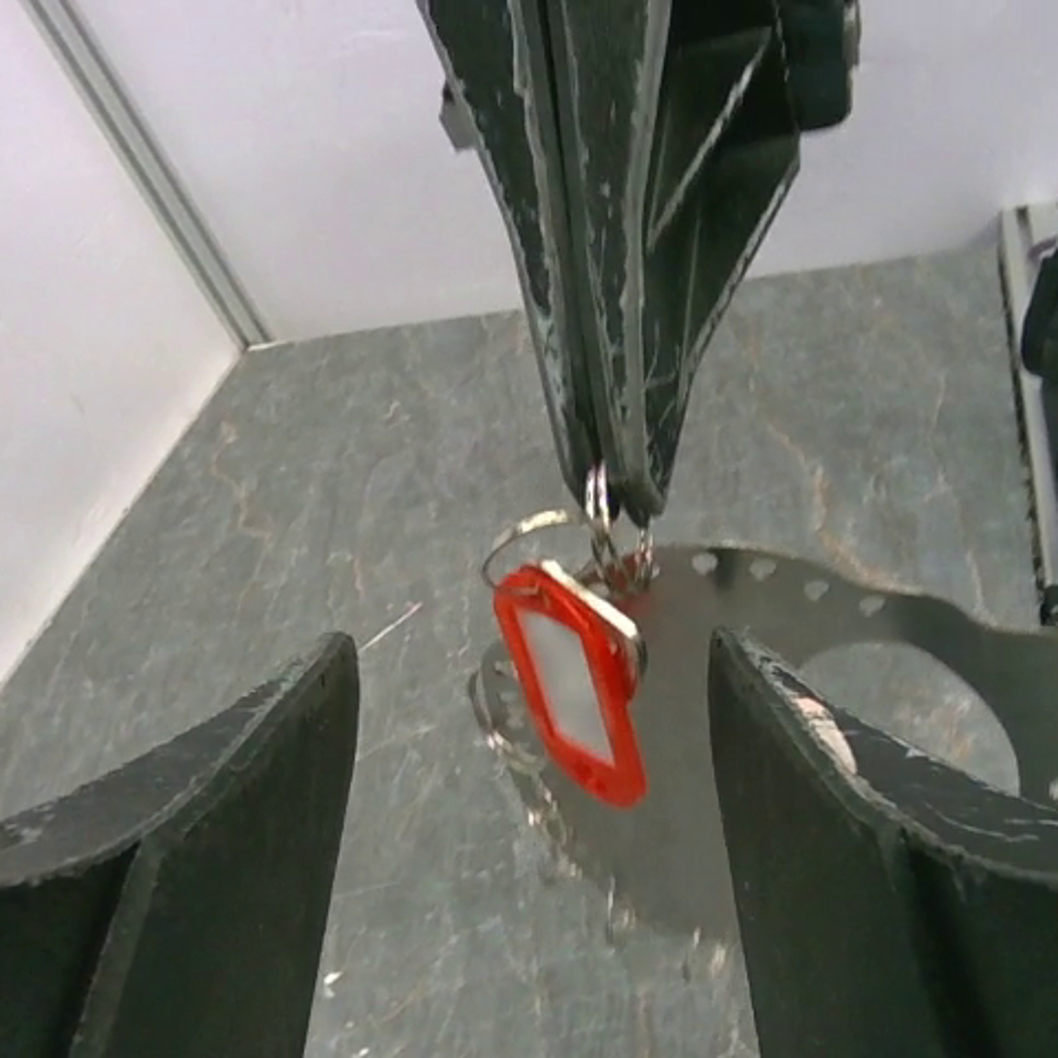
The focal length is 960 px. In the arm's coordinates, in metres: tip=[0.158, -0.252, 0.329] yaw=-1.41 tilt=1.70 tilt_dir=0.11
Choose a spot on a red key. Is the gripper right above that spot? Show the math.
Red key: at (569, 679)
Spot straight below the gripper: (529, 650)
Offset right in the picture ~ 0.006 m
Offset up in the picture ~ -0.007 m
Picture right, in the arm's axes = (cos(yaw), sin(yaw)) = (cos(-1.41), sin(-1.41)) = (0.160, -0.987)
Picture up, in the arm's axes = (-sin(yaw), cos(yaw)) = (0.987, 0.160)
Move = offset right * picture right + offset up * picture up = 0.006 * (0.160, -0.987) + (-0.007) * (0.987, 0.160) = (-0.006, -0.007) m
Target = tip + move = (0.158, -0.252) + (-0.006, -0.007) = (0.152, -0.259) m
Distance to move = sqrt((-0.006)**2 + (-0.007)**2) = 0.009 m
Lined up (within 0.02 m)? 0.009 < 0.02, so yes
